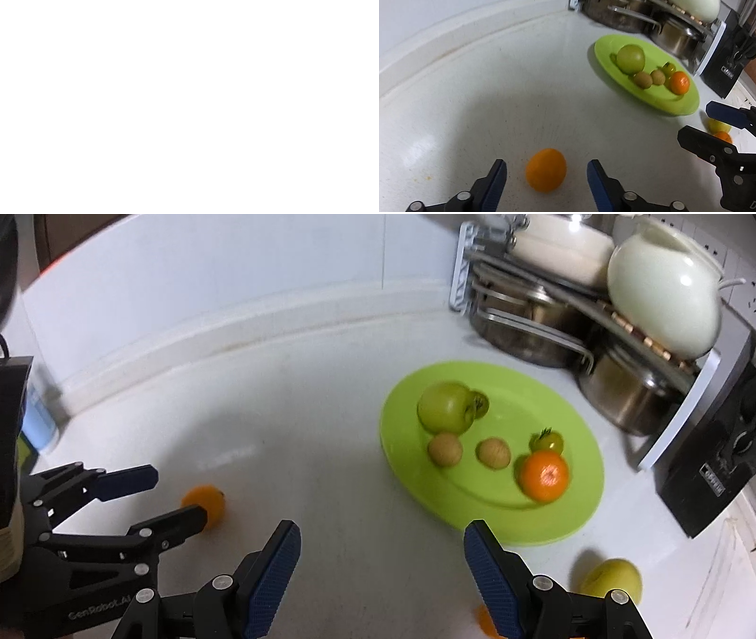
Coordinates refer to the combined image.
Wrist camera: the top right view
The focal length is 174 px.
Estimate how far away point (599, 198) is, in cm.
8.5
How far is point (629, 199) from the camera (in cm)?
7.0
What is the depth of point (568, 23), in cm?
37.8
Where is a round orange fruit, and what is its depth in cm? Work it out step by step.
Pixel: (546, 170)
Edges: (530, 186), (563, 154)
Span in the image = sqrt((563 - 530)**2 + (186 - 154)**2) = 46 px
Real span ~ 3.8 cm
Depth = focal length * real span / span in the image = 174 * 3.8 / 46 = 14.4 cm
